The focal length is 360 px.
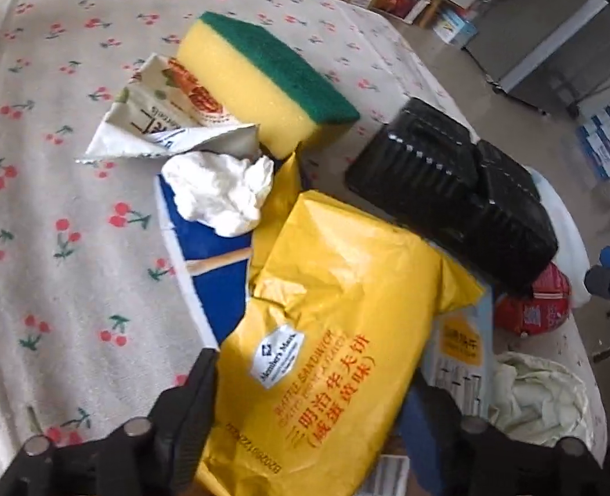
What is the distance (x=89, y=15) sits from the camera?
0.168 m

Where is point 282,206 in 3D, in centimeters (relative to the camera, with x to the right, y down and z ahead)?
(-0.8, -1.6, 13.3)

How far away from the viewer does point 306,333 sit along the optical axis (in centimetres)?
10.9

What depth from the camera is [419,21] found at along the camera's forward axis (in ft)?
4.269

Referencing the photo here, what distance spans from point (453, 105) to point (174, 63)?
0.280 metres

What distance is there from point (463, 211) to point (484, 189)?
0.60 inches

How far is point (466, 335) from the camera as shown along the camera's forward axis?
13.9 cm

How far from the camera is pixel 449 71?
3.981ft

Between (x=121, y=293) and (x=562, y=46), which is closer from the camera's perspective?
(x=121, y=293)

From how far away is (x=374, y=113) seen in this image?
0.239 m

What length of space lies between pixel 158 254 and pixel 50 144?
0.254ft

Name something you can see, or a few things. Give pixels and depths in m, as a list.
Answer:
- pale crumpled bag (540,399): 0.131 m
- crumpled white tissue (223,190): 0.124 m
- crinkled yellow foil snack bag (331,362): 0.102 m
- blue flat wrapper (220,302): 0.122 m

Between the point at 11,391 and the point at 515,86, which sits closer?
the point at 11,391

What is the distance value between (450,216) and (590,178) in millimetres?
2596

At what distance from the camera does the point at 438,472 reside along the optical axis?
0.063 meters

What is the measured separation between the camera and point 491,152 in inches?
7.65

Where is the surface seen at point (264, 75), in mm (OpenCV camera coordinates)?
(-17, -74, 141)

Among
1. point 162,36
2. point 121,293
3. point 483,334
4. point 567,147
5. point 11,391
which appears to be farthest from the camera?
point 567,147
